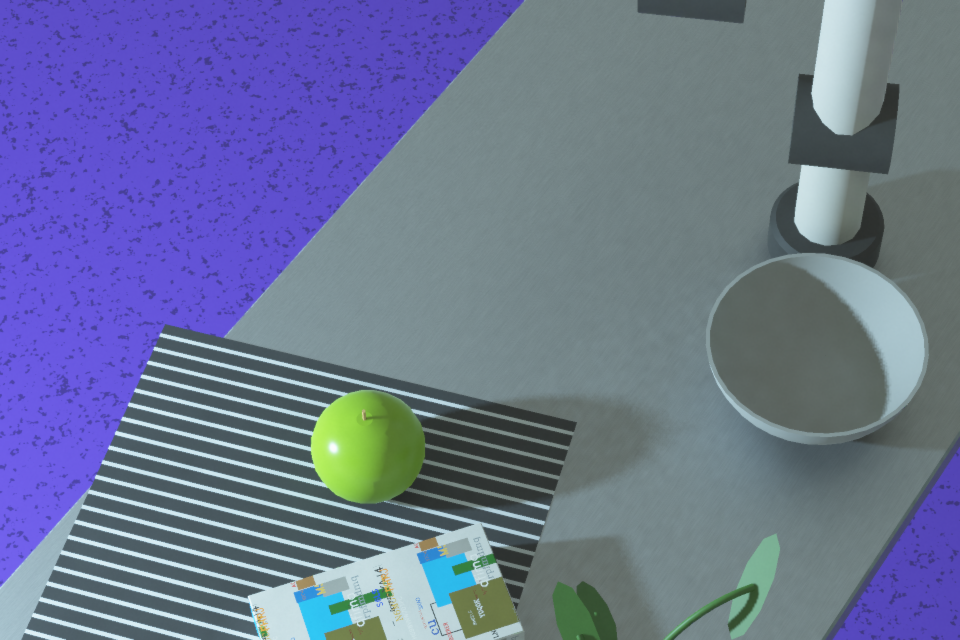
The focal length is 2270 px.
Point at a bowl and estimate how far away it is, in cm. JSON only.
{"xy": [816, 348], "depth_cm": 167.8}
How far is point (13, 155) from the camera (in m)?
2.788
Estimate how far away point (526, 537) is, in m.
1.599
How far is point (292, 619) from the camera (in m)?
1.525
